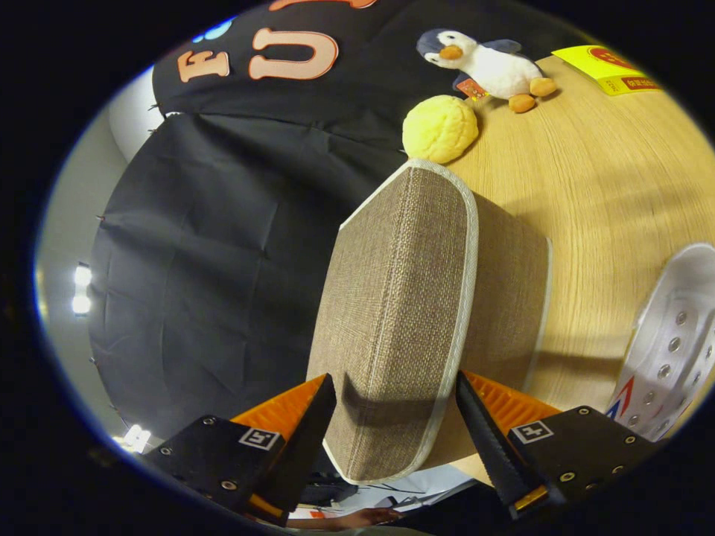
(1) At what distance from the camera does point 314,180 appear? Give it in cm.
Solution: Looks like 106.4 cm.
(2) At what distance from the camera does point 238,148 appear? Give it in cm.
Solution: Looks like 94.7 cm.
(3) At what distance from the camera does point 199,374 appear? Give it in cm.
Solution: Looks like 82.9 cm.
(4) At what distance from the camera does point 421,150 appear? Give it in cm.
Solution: Looks like 36.9 cm.
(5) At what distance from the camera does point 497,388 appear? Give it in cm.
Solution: Looks like 9.5 cm.
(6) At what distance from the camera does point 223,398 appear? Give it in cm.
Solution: Looks like 84.1 cm.
